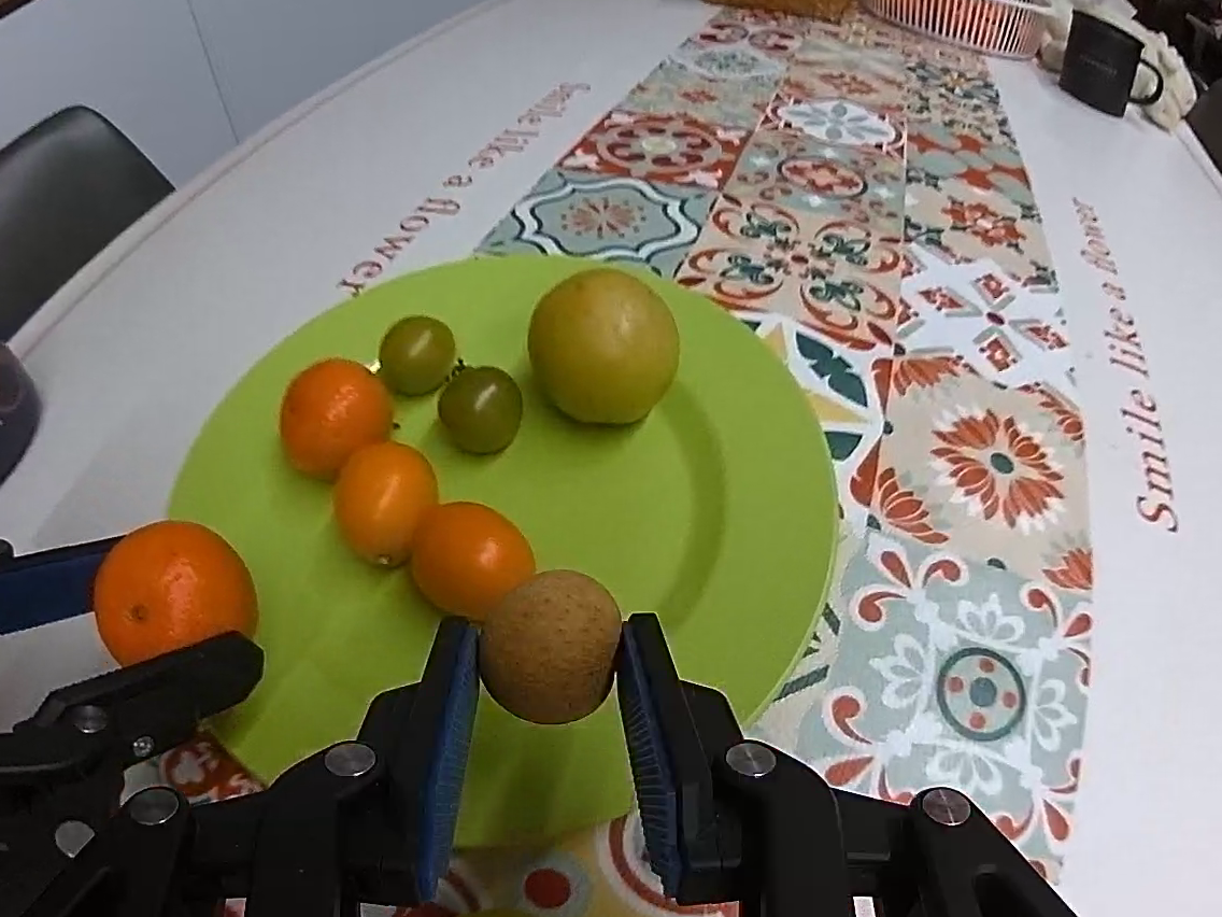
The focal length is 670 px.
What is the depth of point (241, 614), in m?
0.143
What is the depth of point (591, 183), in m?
0.342
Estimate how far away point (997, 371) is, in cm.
23.0
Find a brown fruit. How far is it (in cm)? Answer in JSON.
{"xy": [552, 646], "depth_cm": 10.7}
